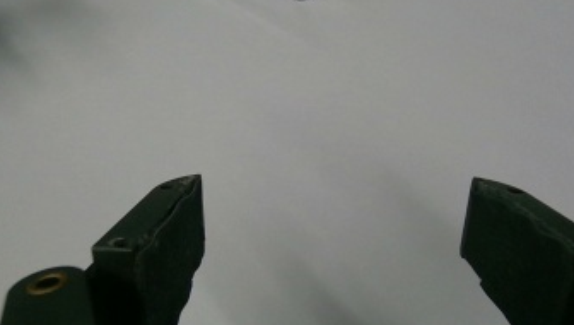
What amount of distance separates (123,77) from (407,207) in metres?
0.207

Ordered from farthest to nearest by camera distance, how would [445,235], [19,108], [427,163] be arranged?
[19,108], [427,163], [445,235]

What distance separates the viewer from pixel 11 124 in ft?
0.812

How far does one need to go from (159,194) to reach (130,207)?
124 millimetres

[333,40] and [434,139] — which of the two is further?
[333,40]

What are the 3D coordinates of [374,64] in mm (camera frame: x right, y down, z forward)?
(56, -63, 237)

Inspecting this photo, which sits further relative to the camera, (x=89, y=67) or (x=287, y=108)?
(x=89, y=67)

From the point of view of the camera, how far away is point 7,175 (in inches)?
8.72

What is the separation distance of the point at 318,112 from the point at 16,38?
0.266 meters

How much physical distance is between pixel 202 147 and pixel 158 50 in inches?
4.16

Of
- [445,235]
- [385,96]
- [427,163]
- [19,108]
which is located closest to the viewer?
[445,235]

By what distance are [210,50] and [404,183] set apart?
16.6 cm

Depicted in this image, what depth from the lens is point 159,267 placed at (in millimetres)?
71

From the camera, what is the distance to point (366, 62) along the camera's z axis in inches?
9.41

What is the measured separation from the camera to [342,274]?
6.32 inches

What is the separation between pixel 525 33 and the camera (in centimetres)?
23.8

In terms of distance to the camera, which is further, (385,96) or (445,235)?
(385,96)

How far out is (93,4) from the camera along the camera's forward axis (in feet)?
1.069

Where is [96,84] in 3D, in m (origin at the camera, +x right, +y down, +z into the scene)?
(-0.132, -0.054, 0.260)

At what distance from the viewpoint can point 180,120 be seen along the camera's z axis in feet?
0.752

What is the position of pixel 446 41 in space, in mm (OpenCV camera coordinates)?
(105, -79, 242)

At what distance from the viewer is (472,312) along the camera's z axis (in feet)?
0.475
